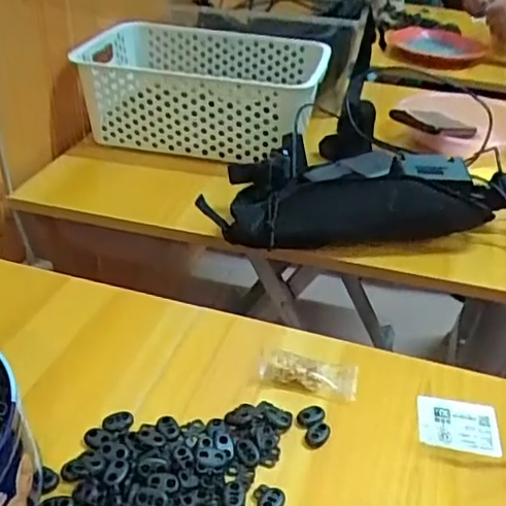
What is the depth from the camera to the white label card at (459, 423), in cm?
47.2
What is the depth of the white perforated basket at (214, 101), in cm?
89.9
